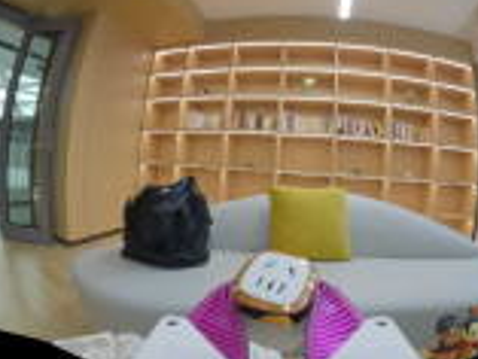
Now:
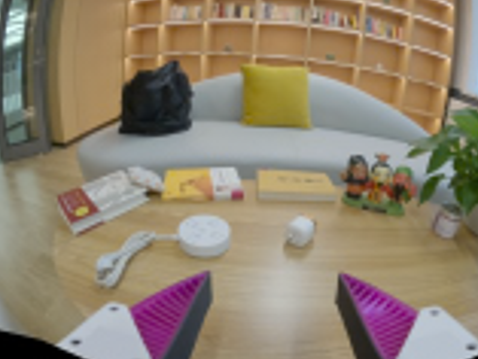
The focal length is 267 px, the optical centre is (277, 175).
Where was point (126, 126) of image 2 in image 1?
[129, 251]
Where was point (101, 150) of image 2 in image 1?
[101, 276]
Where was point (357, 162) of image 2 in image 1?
[450, 327]
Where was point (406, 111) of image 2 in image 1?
[440, 218]
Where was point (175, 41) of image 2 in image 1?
[193, 151]
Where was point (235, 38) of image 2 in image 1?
[257, 152]
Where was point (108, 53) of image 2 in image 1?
[121, 154]
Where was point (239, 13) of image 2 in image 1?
[260, 125]
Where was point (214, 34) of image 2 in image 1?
[235, 148]
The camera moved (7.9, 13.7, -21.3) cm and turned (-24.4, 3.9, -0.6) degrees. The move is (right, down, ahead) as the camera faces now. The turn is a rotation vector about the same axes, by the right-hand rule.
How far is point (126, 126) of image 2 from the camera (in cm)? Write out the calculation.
In image 1: (129, 251)
Lens distortion: too large to triangulate
Depth ≈ 112.3 cm
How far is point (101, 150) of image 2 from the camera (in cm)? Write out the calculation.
In image 1: (101, 276)
Lens distortion: too large to triangulate
Depth ≈ 96.6 cm
